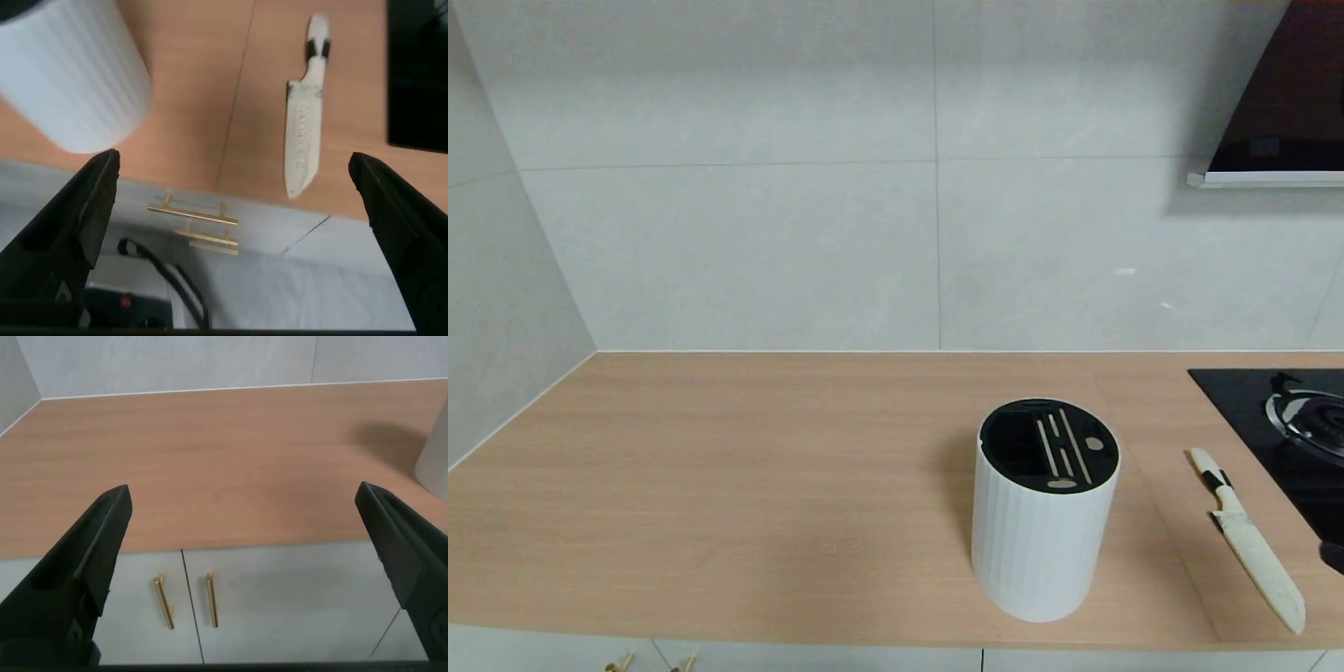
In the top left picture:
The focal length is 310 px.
Q1. How far are the holder at (x=57, y=80) and the knife at (x=303, y=126) from each other, in millimetres? No need to be exact.
A1. In the real scene, the holder at (x=57, y=80) and the knife at (x=303, y=126) are separated by 262 mm, point to point.

Q2. What distance separates the holder at (x=57, y=80) from the camera, in millimetres? No need to be exact.
A2. The distance between the lens and the holder at (x=57, y=80) is 257 mm.

Q3. I want to know how far the knife at (x=303, y=126) is from the camera. Use millimetres. No need to be exact.
A3. The camera's distance to the knife at (x=303, y=126) comes out to 365 mm.

